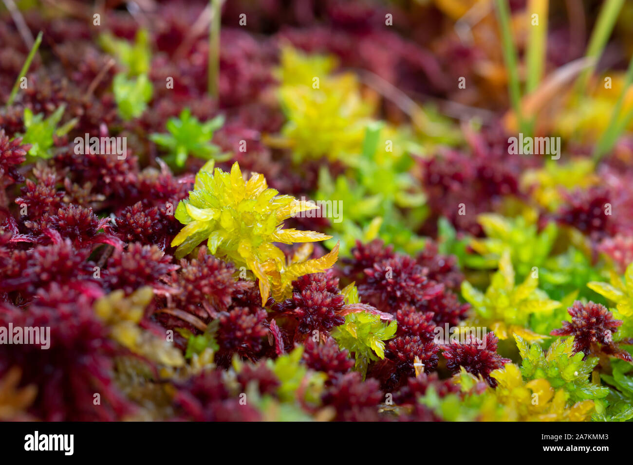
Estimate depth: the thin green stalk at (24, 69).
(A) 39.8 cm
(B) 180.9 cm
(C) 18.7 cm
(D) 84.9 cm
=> C
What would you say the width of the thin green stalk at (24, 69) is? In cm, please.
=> 0.2 cm
